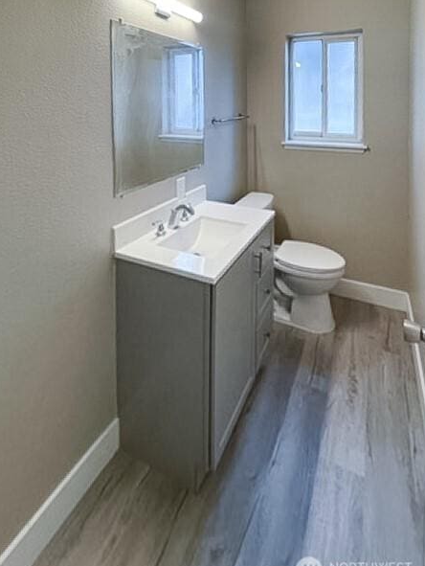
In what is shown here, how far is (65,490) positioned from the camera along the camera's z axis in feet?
5.60

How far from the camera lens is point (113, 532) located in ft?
5.43

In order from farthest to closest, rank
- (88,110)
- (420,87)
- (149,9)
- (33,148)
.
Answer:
1. (420,87)
2. (149,9)
3. (88,110)
4. (33,148)

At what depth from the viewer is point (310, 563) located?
1.55 meters

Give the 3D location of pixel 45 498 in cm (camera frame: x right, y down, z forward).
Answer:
(-56, 72, 162)

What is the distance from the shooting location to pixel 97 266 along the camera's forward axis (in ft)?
5.88

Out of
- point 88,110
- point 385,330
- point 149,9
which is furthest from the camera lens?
point 385,330

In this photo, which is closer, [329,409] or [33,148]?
[33,148]

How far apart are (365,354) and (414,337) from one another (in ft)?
6.34

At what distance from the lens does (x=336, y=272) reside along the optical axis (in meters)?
2.98

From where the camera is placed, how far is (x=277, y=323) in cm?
325

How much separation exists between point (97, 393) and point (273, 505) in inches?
30.6

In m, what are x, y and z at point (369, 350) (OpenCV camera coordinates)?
(0.93, 0.40, 2.91)

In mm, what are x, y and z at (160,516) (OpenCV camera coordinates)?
(-186, 835, 1727)

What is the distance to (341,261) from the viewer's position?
121 inches

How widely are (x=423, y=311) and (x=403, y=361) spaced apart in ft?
2.11

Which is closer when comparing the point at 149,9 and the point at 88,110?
the point at 88,110

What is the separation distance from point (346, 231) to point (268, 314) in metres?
1.22

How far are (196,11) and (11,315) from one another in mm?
1883

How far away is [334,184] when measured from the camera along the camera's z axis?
3491 mm

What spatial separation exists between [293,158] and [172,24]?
1573 millimetres

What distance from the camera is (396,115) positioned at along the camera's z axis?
10.3 feet

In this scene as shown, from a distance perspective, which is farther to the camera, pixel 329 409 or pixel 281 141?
pixel 281 141
